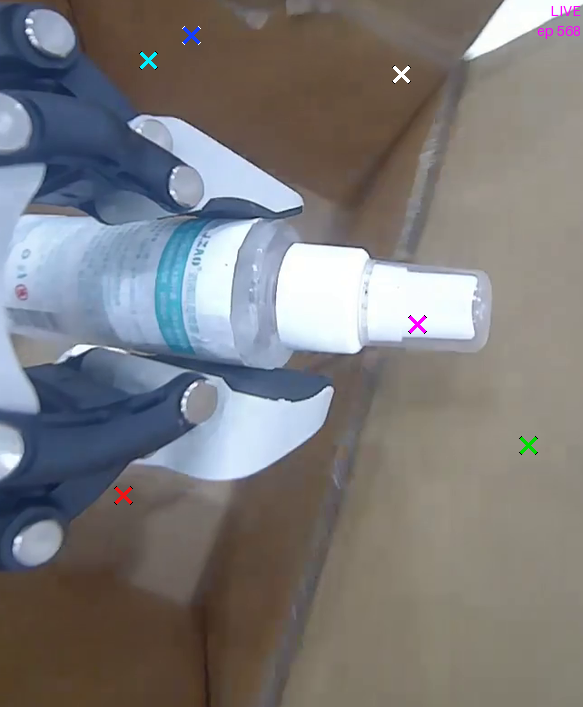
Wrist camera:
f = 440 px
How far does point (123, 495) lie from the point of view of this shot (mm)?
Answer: 268 mm
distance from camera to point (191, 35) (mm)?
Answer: 224 mm
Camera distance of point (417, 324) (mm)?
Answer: 98 mm
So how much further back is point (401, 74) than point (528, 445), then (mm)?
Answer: 100 mm
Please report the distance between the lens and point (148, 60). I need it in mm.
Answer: 253 mm
